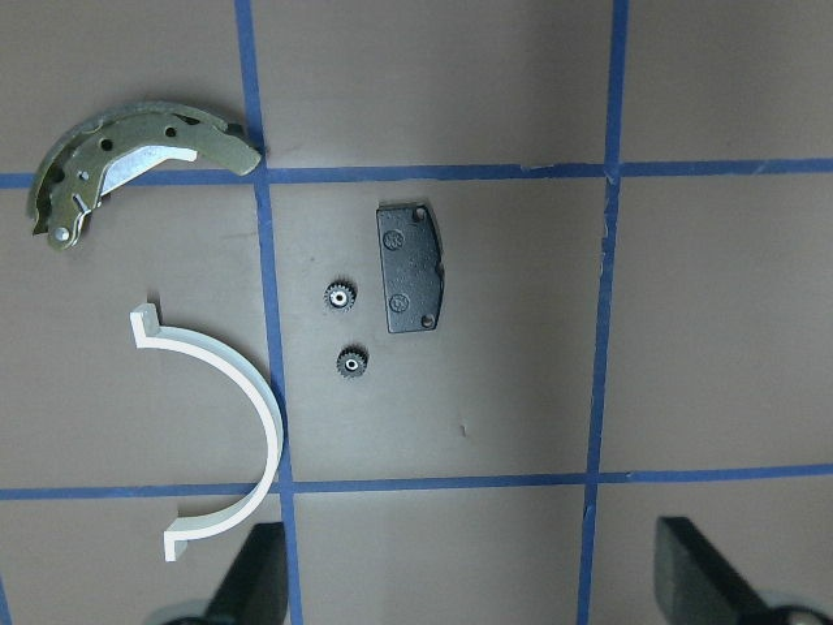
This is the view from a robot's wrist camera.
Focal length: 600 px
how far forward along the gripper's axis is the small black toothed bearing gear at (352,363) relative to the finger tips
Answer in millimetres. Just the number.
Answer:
280
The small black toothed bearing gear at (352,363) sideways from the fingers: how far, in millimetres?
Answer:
left by 64
